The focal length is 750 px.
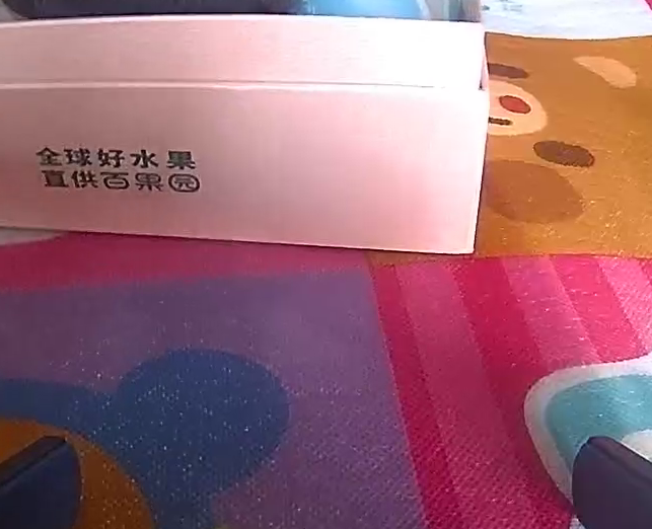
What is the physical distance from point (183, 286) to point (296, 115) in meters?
0.06

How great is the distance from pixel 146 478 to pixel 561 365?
0.339 feet

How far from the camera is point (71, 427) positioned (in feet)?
0.55

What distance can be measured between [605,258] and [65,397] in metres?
0.16

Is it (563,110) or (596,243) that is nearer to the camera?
(596,243)

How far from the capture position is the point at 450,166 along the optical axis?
0.649ft

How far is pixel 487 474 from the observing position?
0.16 metres

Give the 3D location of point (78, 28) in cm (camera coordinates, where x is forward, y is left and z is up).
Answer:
(18.5, 6.5, 6.2)

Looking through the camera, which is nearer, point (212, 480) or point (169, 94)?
point (212, 480)

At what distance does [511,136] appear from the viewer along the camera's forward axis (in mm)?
276

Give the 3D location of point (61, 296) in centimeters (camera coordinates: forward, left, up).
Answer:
(20.5, 7.5, -0.9)

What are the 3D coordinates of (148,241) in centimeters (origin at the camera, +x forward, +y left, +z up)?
(22.3, 5.3, 0.7)

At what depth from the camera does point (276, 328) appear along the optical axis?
19.4 cm

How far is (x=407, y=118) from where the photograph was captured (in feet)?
0.62

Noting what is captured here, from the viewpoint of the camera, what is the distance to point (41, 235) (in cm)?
22.7

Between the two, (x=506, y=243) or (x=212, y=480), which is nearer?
(x=212, y=480)

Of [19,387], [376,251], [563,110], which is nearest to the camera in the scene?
[19,387]

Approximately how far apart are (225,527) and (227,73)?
0.11 meters

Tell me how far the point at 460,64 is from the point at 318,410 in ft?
0.30

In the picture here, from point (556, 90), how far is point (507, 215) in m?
0.11

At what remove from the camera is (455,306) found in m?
0.20

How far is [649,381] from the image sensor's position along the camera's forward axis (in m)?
0.18

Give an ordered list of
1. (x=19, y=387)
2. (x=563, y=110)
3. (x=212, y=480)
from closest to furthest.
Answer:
1. (x=212, y=480)
2. (x=19, y=387)
3. (x=563, y=110)
